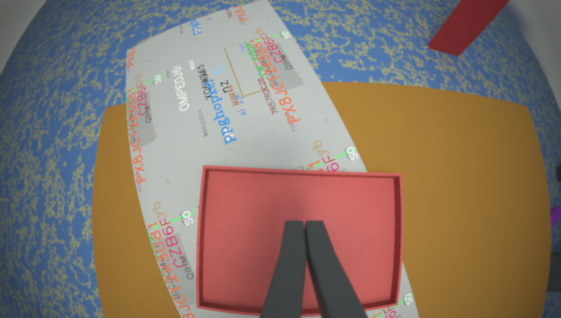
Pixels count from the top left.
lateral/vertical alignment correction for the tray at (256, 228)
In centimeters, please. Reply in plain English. 3.5 cm left and 5.3 cm down should do it.
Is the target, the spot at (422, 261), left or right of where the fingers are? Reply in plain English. Going by the photo, right.
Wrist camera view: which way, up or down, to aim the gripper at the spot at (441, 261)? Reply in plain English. Needs to go down.
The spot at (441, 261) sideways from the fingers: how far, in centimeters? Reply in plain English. Probably 17.3 cm right.
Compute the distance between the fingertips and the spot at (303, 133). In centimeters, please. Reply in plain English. Distance is 12.5 cm.
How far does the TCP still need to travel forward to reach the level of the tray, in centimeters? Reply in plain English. Approximately 6.6 cm.
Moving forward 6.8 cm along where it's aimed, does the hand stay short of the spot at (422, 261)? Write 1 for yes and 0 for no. 0
